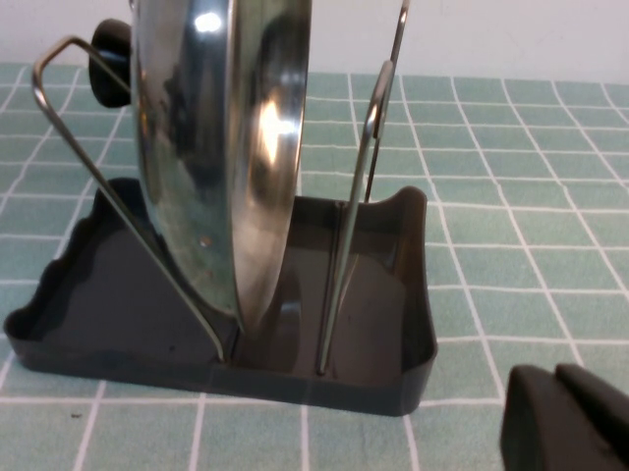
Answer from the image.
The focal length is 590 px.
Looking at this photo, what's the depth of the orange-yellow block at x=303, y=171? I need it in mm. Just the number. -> Not in this picture
Is point x=464, y=305 in excess of 200 millimeters from the lens? Yes or no? -> Yes
Locate a dark grey rack with one point. -> x=382, y=335
